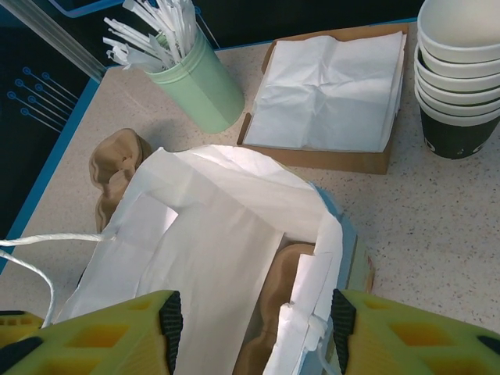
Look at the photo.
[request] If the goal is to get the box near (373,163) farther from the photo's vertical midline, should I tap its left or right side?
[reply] Left.
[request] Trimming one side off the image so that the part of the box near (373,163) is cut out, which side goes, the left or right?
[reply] Right.
